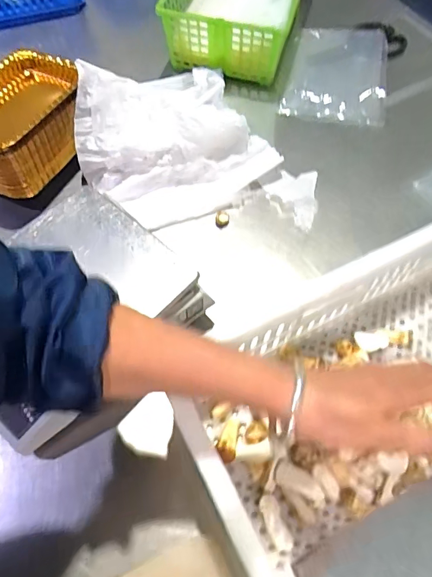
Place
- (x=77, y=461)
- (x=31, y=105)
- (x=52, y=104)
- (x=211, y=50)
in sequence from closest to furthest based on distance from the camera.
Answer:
(x=77, y=461) < (x=52, y=104) < (x=31, y=105) < (x=211, y=50)

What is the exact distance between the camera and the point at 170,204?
600 mm

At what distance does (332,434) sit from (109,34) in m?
1.127

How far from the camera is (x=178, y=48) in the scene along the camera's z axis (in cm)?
72.6

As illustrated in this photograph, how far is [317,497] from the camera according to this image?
1.294 ft

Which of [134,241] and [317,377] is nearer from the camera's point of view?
[317,377]

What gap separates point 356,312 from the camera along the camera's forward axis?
513mm

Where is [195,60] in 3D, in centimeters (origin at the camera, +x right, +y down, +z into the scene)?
(-3.6, -39.4, 73.9)

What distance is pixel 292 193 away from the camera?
2.021 ft

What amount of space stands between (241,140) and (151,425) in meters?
0.421

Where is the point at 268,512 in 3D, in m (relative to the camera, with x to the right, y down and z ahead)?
(0.049, 0.206, 0.394)

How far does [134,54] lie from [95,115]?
70.3cm

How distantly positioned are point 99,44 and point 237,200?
79.1cm

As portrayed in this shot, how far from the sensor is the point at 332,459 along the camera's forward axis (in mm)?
398

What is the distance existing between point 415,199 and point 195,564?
0.543m

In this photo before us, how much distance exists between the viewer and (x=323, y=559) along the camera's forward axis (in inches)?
10.06

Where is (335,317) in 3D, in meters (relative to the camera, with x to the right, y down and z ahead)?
(0.140, 0.033, 0.501)

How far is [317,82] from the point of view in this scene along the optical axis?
0.758 m

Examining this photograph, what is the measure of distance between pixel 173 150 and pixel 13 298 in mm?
406

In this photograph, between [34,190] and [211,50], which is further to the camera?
[211,50]

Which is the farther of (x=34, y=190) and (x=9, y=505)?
(x=34, y=190)

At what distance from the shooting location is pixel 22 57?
604 millimetres

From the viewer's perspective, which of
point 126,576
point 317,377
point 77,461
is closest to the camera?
point 317,377
